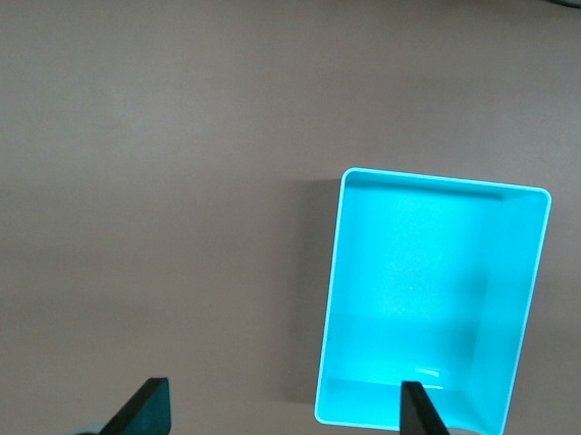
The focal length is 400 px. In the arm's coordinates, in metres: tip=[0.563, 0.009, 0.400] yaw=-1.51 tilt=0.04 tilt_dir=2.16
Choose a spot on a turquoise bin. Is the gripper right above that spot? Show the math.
Turquoise bin: at (437, 255)
Spot straight below the gripper: (313, 249)
Gap right in the image ≈ 0.177 m
Gap up in the image ≈ -0.011 m
Image right, in the arm's axes = (cos(yaw), sin(yaw)) = (cos(-1.51), sin(-1.51)) = (0.061, -0.998)
Image up, in the arm's axes = (-sin(yaw), cos(yaw)) = (0.998, 0.061)
Move = gap right × image right + gap up × image up = 0.177 × (0.061, -0.998) + (-0.011) × (0.998, 0.061) = (0.000, -0.177) m
New position = tip + move = (0.563, 0.009) + (0.000, -0.177) = (0.563, -0.168) m
Length of the move = √(0.000² + (-0.177)²) = 0.177 m
Lined up (within 0.02 m)? 0.177 ≥ 0.02, so no
